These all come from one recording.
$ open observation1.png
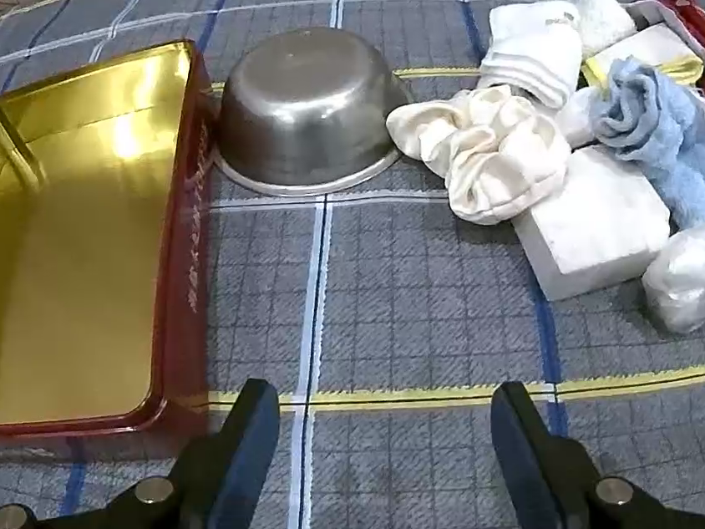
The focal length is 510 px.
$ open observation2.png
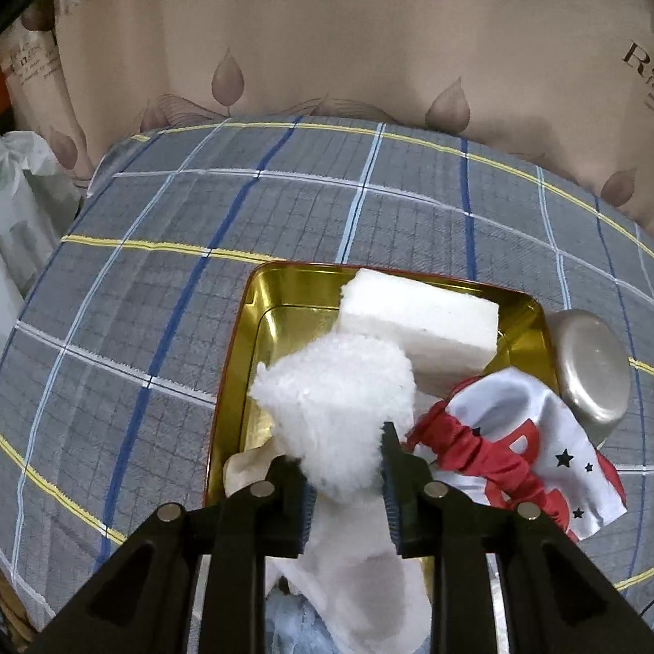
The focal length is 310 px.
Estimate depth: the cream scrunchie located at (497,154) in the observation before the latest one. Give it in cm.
22.8

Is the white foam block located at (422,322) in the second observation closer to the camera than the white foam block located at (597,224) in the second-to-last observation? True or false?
true

